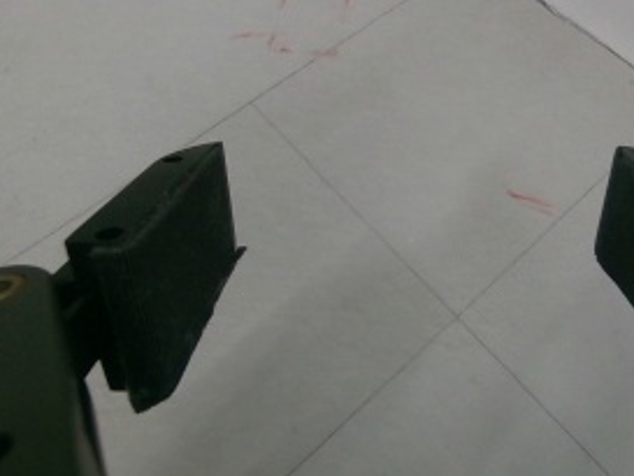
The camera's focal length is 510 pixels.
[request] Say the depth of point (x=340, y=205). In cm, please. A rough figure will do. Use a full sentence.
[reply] The camera sees point (x=340, y=205) at a depth of 15 centimeters.
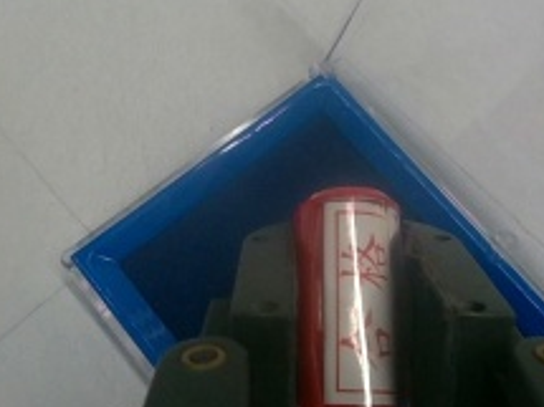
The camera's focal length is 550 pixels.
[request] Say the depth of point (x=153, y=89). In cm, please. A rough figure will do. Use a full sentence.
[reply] The camera sees point (x=153, y=89) at a depth of 17 centimeters.
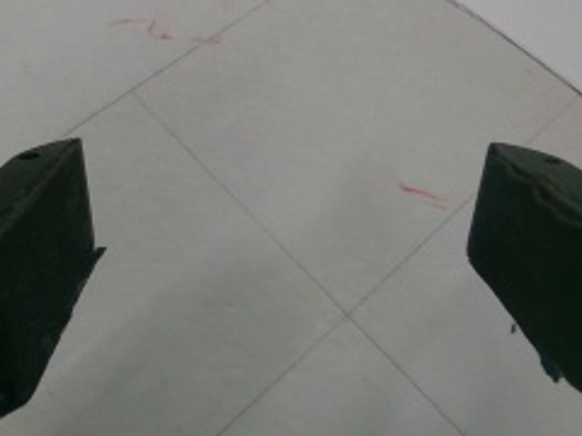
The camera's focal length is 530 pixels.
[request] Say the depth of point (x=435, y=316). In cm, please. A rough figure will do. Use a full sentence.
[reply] The camera sees point (x=435, y=316) at a depth of 14 centimeters.
